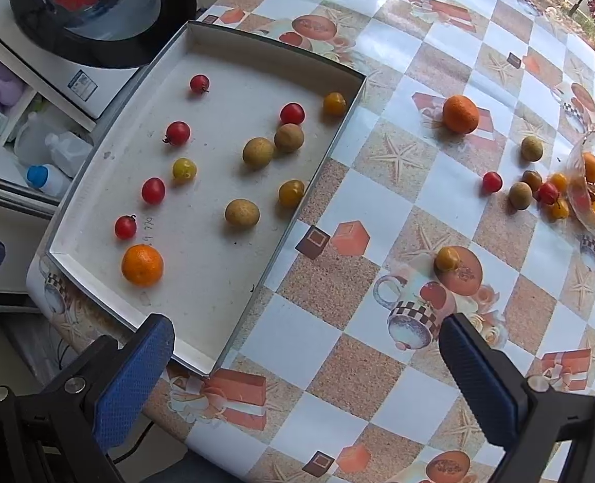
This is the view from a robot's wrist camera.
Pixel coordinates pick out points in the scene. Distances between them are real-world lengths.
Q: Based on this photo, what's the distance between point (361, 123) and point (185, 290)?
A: About 22.4 cm
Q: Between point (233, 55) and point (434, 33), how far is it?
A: About 23.9 cm
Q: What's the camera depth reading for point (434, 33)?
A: About 29.3 cm
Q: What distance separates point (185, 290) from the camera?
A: About 26.5 cm
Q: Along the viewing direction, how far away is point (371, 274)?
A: About 26.4 cm
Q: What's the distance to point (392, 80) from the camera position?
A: About 28.7 cm
